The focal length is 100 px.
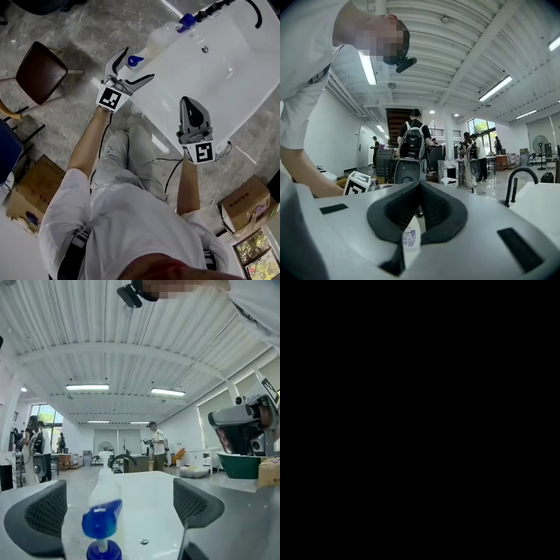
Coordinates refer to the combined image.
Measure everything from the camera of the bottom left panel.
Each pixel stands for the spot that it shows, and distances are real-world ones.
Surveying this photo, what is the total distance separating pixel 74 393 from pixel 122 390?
1.733m

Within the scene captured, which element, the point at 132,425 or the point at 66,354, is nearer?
the point at 66,354

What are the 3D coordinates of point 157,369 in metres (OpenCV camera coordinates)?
(0.501, -1.368, 2.657)

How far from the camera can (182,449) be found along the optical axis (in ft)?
14.323

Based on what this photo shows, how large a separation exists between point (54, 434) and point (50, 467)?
4.848 meters

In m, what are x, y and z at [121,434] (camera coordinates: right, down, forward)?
(-0.973, 0.765, 5.271)

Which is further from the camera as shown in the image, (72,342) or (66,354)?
(66,354)

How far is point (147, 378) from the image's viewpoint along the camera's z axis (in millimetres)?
2977

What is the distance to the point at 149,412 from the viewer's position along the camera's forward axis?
18.016 feet

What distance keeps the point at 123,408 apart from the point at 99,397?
151.8 cm

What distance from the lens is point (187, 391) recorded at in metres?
3.785

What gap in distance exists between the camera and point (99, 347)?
165.7 cm

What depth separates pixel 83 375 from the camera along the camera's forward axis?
2.431m

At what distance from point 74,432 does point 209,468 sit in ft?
20.916

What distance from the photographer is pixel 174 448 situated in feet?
17.381

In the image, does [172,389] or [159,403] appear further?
[159,403]

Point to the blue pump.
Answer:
(103, 522)

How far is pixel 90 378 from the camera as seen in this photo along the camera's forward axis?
2590 mm
